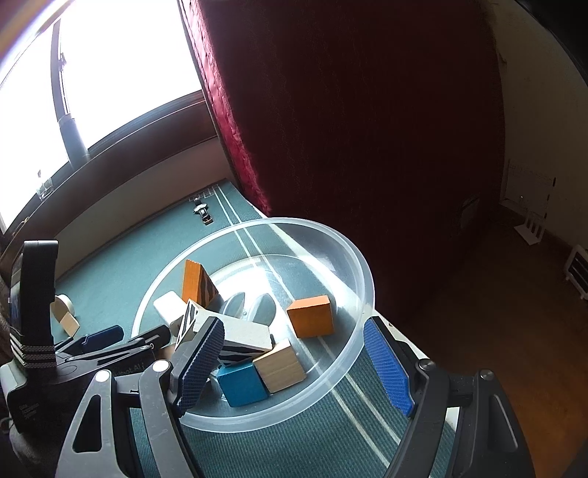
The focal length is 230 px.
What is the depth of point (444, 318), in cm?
74.8
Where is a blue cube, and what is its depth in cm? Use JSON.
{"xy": [241, 382], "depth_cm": 13.8}
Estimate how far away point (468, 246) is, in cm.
88.2
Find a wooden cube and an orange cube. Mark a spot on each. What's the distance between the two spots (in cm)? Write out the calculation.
Wooden cube: at (281, 366), depth ≈ 14.6 cm
Orange cube: at (311, 316), depth ≈ 15.7 cm
Difference across the image ≈ 4.0 cm
Depth difference = 15.7 − 14.6 = 1.1 cm
Straight-line distance = √(difference across the image² + depth difference²) = √(4.0² + 1.1²) = 4.1 cm
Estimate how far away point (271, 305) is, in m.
0.208
